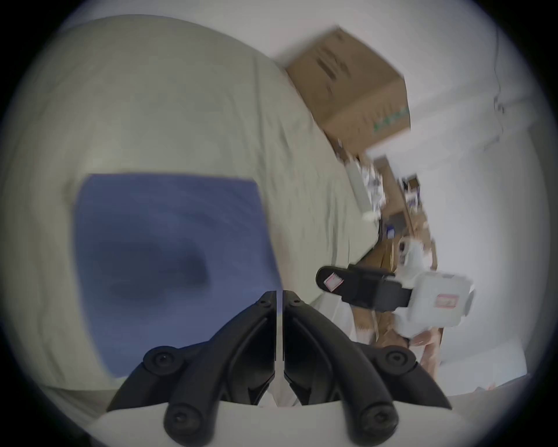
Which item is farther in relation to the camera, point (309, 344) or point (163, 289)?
point (163, 289)

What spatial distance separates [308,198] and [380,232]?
765 mm

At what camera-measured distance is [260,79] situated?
45.6 centimetres

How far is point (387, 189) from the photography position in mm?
1428

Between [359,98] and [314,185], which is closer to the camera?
[314,185]

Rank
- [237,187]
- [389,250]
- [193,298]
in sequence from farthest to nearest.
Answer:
[389,250] → [237,187] → [193,298]

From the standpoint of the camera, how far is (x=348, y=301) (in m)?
0.189

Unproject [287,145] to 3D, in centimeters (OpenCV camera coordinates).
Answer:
(2.2, -20.9, 41.1)

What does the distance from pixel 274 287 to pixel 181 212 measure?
173mm

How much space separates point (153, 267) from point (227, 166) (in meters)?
0.184

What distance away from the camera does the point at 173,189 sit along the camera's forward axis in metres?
0.177

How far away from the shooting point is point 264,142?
0.342 m

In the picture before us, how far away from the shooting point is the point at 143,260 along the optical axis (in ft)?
0.428

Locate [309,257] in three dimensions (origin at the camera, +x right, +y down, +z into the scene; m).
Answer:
(0.064, 0.070, 0.337)

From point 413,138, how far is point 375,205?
224.2 cm

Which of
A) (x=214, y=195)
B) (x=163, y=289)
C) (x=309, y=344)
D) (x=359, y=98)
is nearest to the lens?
(x=309, y=344)

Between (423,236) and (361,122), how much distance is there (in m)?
2.193

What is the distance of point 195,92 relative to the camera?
0.774ft

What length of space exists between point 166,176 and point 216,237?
0.103 m

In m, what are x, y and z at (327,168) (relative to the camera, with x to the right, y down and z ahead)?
(0.182, -0.211, 0.585)

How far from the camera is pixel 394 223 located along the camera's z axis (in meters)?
2.095

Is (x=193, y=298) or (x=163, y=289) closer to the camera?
(x=163, y=289)

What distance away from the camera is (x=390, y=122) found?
683 millimetres
